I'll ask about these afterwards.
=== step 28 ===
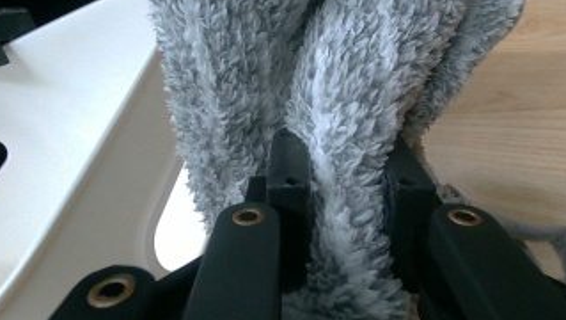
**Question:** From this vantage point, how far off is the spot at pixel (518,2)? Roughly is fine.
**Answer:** Approx. 86 millimeters.

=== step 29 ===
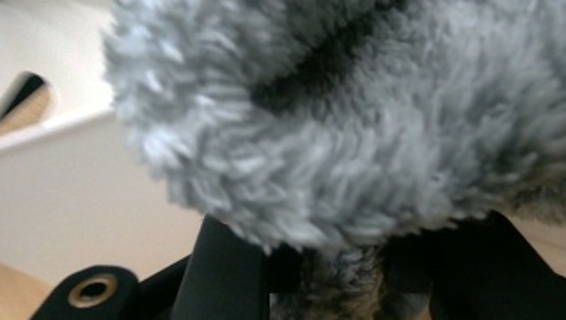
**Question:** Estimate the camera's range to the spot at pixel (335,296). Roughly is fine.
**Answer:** Approx. 80 millimeters.

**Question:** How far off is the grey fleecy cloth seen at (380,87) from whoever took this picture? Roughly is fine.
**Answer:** Approx. 59 millimeters.

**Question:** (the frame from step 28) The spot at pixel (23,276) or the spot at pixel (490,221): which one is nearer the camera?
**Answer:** The spot at pixel (490,221).

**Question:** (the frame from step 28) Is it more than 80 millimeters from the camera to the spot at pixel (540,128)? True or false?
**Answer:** True.

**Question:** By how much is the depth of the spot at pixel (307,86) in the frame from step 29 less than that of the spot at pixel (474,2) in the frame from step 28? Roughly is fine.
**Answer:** 25 millimeters.

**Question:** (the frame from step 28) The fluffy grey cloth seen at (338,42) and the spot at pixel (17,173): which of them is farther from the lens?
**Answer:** The spot at pixel (17,173).

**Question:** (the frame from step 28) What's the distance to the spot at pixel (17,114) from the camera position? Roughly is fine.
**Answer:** Approx. 313 millimeters.

